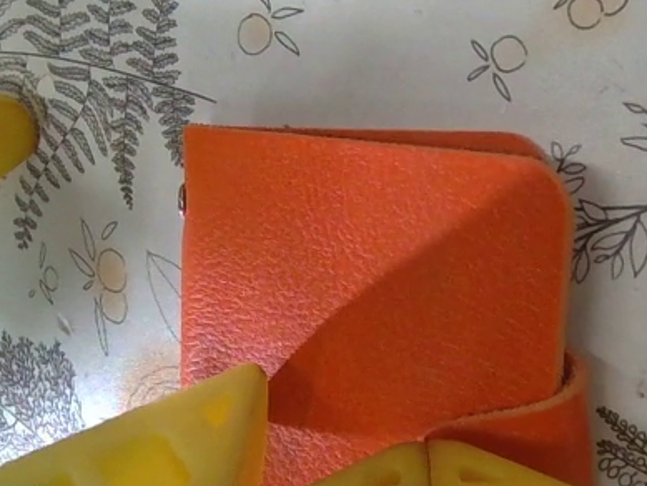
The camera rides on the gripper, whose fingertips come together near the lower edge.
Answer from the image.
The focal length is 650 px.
**Question:** Within 0.5 inches, is the end effector aimed at the card holder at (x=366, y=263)?
**Answer:** No.

**Question:** Please report the distance between the lens and the card holder. Answer in a sentence.
**Answer:** The image puts the card holder at a depth of 3.9 inches.

